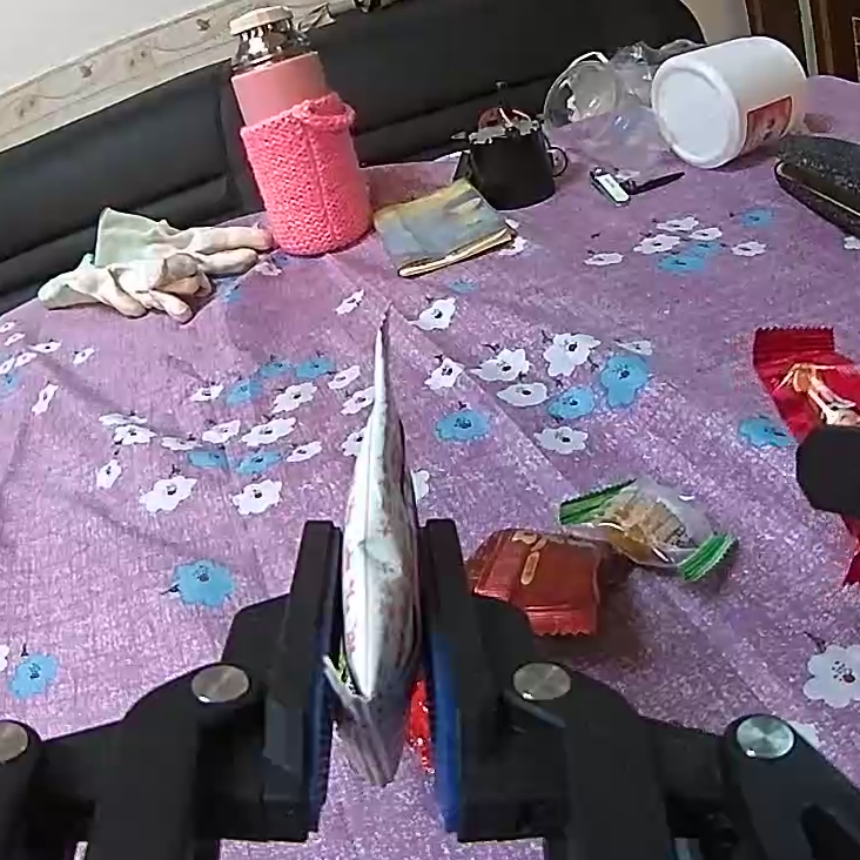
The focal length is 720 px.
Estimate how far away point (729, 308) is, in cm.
32.4
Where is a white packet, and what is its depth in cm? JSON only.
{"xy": [380, 503], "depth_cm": 9.7}
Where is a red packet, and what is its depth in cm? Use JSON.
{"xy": [824, 403], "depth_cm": 14.1}
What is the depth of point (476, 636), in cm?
8.7
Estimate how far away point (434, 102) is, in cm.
140.7
